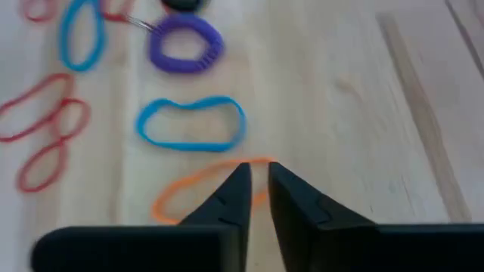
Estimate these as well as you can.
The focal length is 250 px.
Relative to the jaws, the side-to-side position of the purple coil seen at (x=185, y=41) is 5.1 cm left.
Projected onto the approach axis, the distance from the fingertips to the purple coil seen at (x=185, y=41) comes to 9.8 cm.
